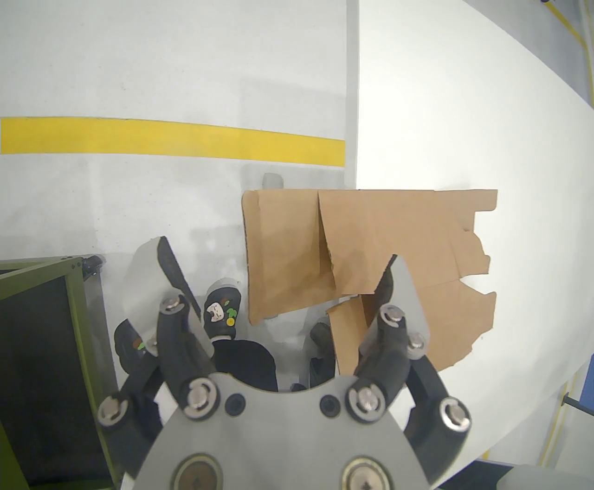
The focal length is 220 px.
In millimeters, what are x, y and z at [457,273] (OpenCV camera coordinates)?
(142, 20, 177)

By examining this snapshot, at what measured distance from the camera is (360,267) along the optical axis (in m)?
0.152

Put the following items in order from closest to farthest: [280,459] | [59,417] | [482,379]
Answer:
[280,459] < [482,379] < [59,417]

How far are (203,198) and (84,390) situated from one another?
0.595 meters

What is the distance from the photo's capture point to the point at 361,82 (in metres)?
0.150

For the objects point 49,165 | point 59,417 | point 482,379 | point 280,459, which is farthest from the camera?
point 49,165

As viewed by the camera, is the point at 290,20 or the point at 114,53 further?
the point at 290,20

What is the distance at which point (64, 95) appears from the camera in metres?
0.558

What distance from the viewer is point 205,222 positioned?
2.327ft

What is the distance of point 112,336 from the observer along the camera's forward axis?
0.643 metres

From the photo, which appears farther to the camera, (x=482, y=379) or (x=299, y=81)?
(x=299, y=81)

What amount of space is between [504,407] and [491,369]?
0.427 feet

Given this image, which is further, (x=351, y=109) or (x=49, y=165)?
(x=49, y=165)

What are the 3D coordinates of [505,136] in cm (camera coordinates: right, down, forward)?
(23.1, -11.7, 21.3)

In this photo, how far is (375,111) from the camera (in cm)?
15.5

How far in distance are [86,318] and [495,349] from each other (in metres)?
0.812

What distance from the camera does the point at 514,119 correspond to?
0.713 feet

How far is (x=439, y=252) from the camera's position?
0.574ft

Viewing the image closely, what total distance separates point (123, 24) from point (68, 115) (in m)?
0.316

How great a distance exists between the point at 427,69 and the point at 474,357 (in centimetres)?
29.8

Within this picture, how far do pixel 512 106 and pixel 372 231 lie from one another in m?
0.233

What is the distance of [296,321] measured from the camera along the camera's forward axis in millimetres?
832

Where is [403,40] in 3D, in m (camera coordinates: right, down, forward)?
(0.090, -0.157, 0.156)
